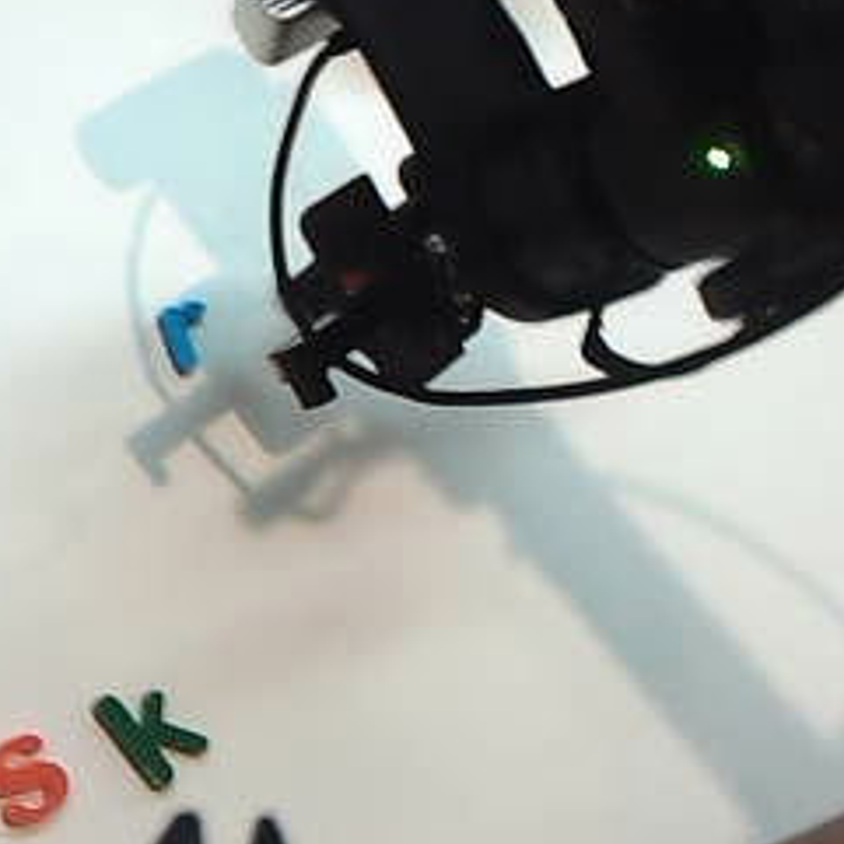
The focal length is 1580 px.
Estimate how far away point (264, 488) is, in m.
0.51
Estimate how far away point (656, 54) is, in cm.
35.3
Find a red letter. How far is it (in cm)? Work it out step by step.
Location: (15, 775)
Edge pixels: (2, 743), (47, 818)
Size in the image = √((47 − 2)² + (818 − 743)²) = 87 px
Real size ≈ 2.4 cm
Distance = focal length × real size / size in the image = 1580 × 2.4 / 87 = 43.6 cm
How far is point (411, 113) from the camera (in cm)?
42.7
